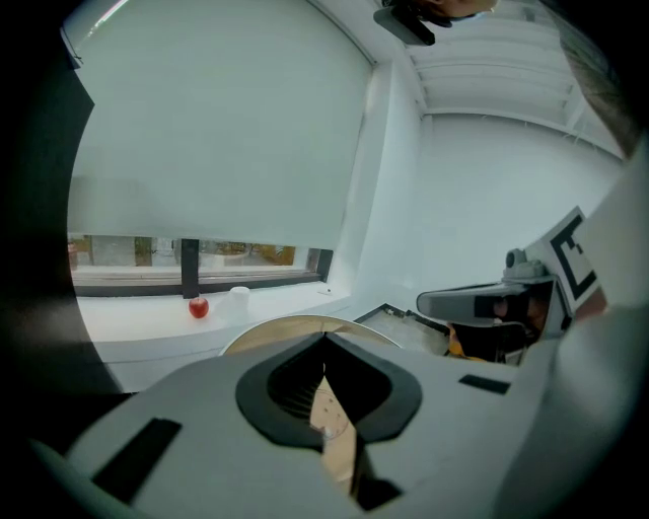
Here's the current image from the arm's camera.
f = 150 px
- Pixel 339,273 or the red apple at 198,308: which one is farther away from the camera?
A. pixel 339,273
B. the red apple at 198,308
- A
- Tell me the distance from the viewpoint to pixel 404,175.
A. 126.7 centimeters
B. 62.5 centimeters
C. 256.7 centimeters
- A
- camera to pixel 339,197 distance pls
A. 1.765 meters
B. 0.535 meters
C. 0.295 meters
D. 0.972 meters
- D
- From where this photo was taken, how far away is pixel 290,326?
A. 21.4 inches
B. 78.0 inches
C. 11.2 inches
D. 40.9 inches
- A
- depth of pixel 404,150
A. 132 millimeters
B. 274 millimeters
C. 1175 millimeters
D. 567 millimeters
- C
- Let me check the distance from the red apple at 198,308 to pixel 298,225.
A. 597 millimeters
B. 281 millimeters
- A
